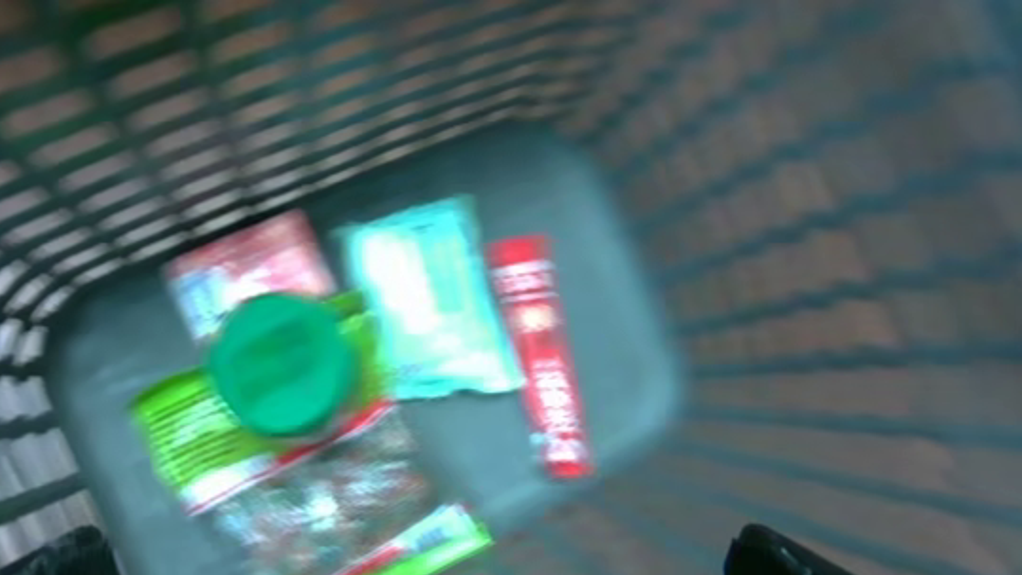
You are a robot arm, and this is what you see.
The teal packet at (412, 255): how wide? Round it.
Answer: 7 cm
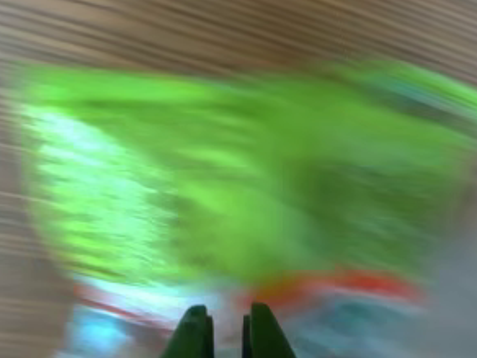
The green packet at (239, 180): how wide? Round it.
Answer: 6 cm
